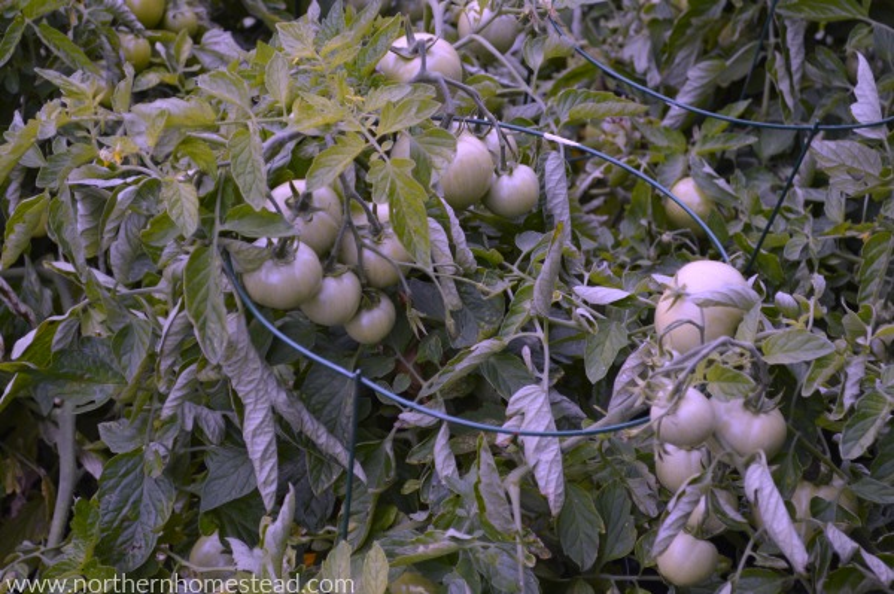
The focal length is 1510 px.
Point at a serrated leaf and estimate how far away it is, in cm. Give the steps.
Position in the image: (540, 445)
Edges: (526, 386), (558, 514)
Apparent span = sqrt((558 - 526)^2 + (514 - 386)^2) = 132 px
Actual span ≈ 9.4 cm
Depth = focal length * actual span / apparent span = 1510 * 9.4 / 132 = 107.5 cm
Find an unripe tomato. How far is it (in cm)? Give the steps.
Position in the image: (698, 313)
Edges: (666, 347), (727, 264)
Apparent span = sqrt((727 - 666)^2 + (347 - 264)^2) = 103 px
Actual span ≈ 7.7 cm
Depth = focal length * actual span / apparent span = 1510 * 7.7 / 103 = 112.9 cm
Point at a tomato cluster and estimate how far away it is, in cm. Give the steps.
Position in the image: (337, 280)
Edges: (268, 204), (392, 326)
Apparent span = sqrt((392 - 268)^2 + (326 - 204)^2) = 174 px
Actual span ≈ 12.8 cm
Depth = focal length * actual span / apparent span = 1510 * 12.8 / 174 = 111.1 cm
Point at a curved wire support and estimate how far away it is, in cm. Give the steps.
Position in the image: (400, 398)
Edges: (224, 270), (647, 422)
Apparent span = sqrt((647 - 224)^2 + (422 - 270)^2) = 449 px
Actual span ≈ 32.8 cm
Depth = focal length * actual span / apparent span = 1510 * 32.8 / 449 = 110.3 cm
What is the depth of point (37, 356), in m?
1.243
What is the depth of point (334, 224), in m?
1.121
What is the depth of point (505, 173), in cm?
122.5
